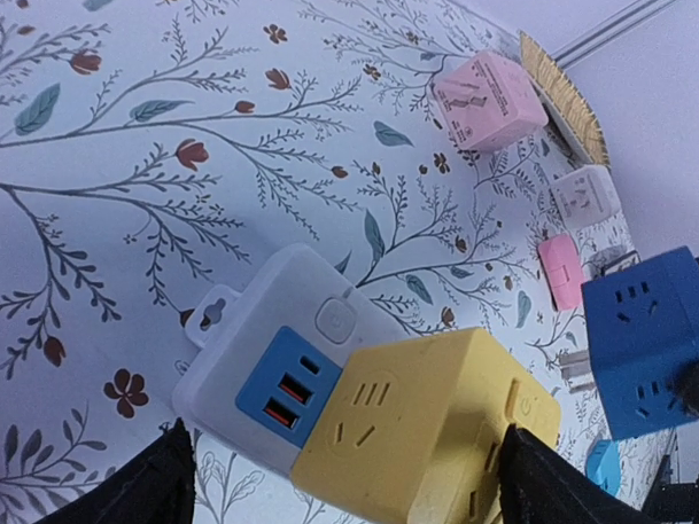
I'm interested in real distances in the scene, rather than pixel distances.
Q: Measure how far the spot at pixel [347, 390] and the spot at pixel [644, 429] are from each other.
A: Approx. 133mm
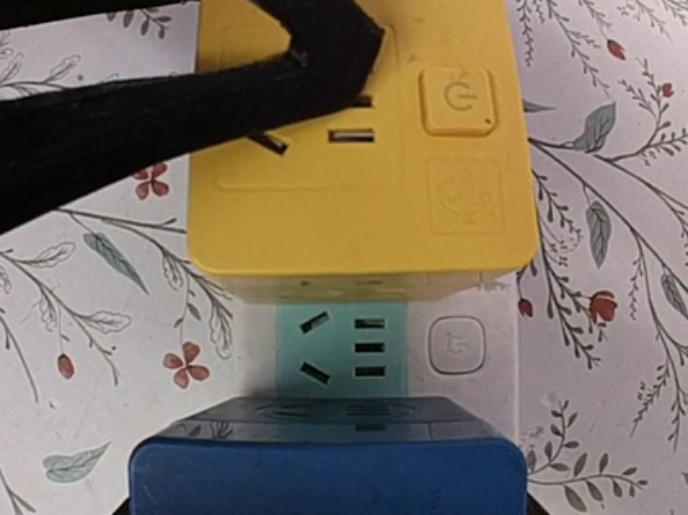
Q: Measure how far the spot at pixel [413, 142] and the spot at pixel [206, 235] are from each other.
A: Approx. 37mm
